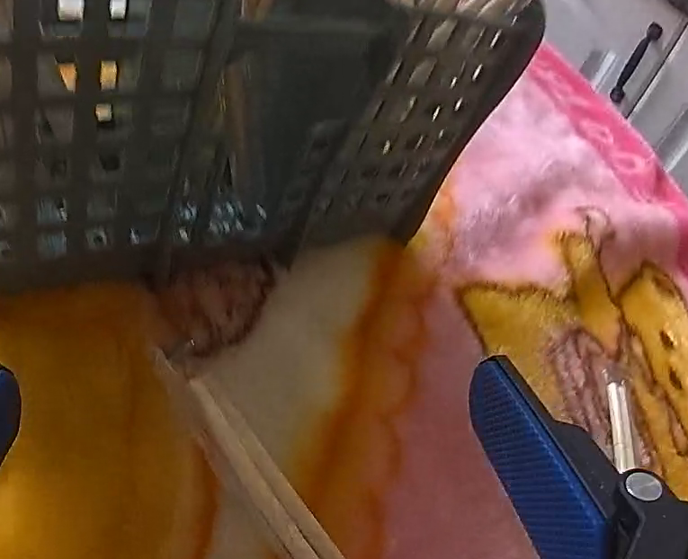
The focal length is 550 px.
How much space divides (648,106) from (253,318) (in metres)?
0.686

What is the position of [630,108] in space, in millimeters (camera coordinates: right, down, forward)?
(404, -217, 663)

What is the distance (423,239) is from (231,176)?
106mm

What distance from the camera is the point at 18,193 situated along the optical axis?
4.61 inches

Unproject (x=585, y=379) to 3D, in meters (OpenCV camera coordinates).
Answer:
(0.110, 0.046, 0.231)

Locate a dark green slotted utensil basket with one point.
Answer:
[184,125]

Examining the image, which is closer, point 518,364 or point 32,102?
point 32,102

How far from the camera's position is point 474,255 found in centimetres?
24.9

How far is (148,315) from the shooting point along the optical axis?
0.545ft

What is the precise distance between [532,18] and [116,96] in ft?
0.439

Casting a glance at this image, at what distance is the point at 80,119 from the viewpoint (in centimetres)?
11.0

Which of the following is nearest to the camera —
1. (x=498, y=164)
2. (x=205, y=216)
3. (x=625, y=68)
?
(x=205, y=216)

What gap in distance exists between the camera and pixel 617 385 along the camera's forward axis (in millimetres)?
234

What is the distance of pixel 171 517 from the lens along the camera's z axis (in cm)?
13.2

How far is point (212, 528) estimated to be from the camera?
0.442 feet

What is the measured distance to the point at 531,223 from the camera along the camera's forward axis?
11.23 inches

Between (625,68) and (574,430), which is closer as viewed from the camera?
(574,430)

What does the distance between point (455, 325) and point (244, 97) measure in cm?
12.6
